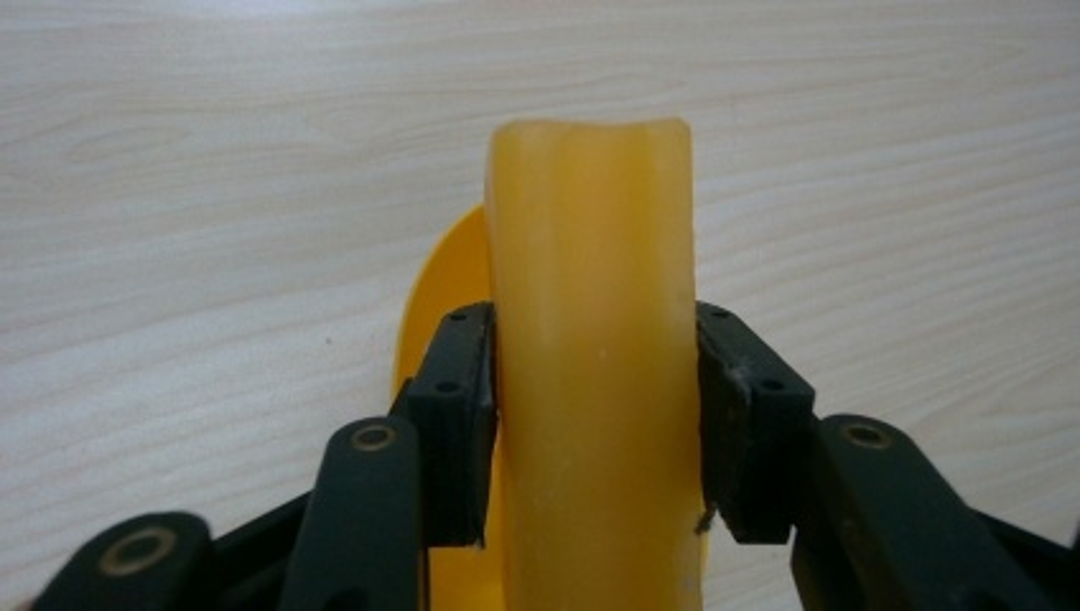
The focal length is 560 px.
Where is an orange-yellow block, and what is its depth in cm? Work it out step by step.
Location: (587, 324)
Opposite edges: (501, 369), (695, 364)
Apparent size = √((695 - 501)² + (369 - 364)²) = 194 px
Real size ≈ 2.9 cm
Distance = focal length × real size / apparent size = 560 × 2.9 / 194 = 8.4 cm
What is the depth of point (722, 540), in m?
0.19
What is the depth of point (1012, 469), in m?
0.23
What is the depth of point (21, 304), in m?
0.16
